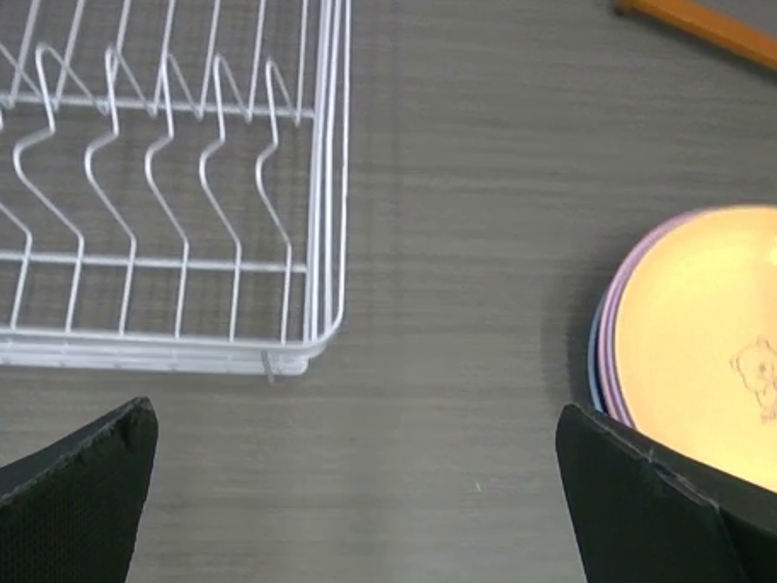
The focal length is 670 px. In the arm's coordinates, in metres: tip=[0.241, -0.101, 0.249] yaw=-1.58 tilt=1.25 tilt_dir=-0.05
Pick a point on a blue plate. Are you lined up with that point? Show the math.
Blue plate: pixel (593, 329)
Where the gripper would land if lowered vertically: (322, 527)
Error right in the picture: about 0.155 m
Error up in the picture: about 0.109 m
Picture right, in the arm's axes = (cos(yaw), sin(yaw)) = (cos(-1.58), sin(-1.58)) = (-0.009, -1.000)
Picture up, in the arm's axes = (-sin(yaw), cos(yaw)) = (1.000, -0.009)
Move = error right * picture right + error up * picture up = 0.155 * (-0.009, -1.000) + 0.109 * (1.000, -0.009) = (0.108, -0.156) m
Target = tip + move = (0.241, -0.101) + (0.108, -0.156) = (0.349, -0.257) m
Length of the move = sqrt(0.108^2 + (-0.156)^2) = 0.190 m
Lined up (within 0.02 m)? 0.190 >= 0.02, so no
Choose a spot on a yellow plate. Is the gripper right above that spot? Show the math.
Yellow plate: pixel (769, 326)
Where the gripper would land if lowered vertically: (322, 527)
Error right in the picture: about 0.272 m
Error up in the picture: about 0.118 m
Picture right, in the arm's axes = (cos(yaw), sin(yaw)) = (cos(-1.58), sin(-1.58)) = (-0.009, -1.000)
Picture up, in the arm's axes = (-sin(yaw), cos(yaw)) = (1.000, -0.009)
Move = error right * picture right + error up * picture up = 0.272 * (-0.009, -1.000) + 0.118 * (1.000, -0.009) = (0.116, -0.273) m
Target = tip + move = (0.241, -0.101) + (0.116, -0.273) = (0.357, -0.374) m
Length of the move = sqrt(0.116^2 + (-0.273)^2) = 0.297 m
Lined up (within 0.02 m)? 0.297 >= 0.02, so no
